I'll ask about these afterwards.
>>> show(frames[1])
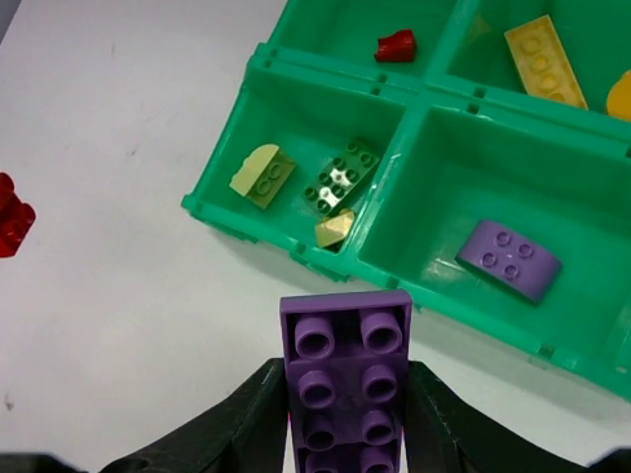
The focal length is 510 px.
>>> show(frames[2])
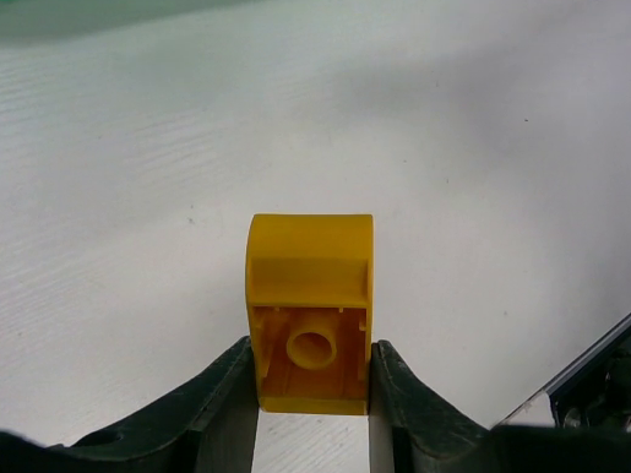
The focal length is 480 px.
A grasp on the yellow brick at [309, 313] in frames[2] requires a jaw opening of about 1.2 inches.
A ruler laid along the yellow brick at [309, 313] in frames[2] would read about 2.2 inches.
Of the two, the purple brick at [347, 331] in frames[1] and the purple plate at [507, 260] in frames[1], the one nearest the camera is the purple brick.
